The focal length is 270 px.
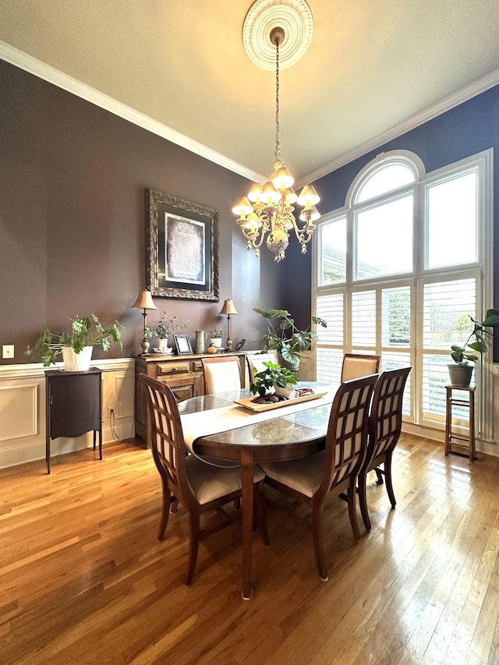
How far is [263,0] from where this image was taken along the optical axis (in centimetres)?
207

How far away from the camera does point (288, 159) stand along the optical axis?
4137 millimetres

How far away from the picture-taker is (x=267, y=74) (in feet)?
8.91

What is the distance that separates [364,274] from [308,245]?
3.92 ft

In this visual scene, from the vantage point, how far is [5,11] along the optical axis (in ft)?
7.25

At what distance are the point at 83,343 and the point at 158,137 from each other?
274 centimetres

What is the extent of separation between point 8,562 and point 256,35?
4.11 m

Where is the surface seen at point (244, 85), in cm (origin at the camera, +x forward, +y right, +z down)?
(284, -5, -257)

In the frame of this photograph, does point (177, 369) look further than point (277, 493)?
Yes

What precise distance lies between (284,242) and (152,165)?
7.60 feet

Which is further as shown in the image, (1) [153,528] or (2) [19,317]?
(2) [19,317]

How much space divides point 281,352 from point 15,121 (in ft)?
13.1

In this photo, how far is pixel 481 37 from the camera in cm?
240

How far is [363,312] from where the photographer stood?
152 inches

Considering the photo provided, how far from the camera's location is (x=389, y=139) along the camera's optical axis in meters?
3.59

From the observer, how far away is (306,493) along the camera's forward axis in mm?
1452

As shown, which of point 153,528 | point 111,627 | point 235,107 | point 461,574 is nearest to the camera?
point 111,627

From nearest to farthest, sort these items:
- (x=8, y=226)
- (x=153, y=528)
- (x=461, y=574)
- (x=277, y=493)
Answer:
(x=461, y=574) < (x=153, y=528) < (x=277, y=493) < (x=8, y=226)

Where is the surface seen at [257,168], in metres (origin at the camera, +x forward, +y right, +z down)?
(4.30, 0.13, -2.59)

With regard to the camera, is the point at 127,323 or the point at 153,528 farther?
the point at 127,323

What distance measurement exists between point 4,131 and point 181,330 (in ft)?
8.36

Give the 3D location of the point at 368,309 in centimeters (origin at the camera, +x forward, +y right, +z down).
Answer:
(381, 166, -32)

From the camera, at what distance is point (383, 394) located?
1757mm
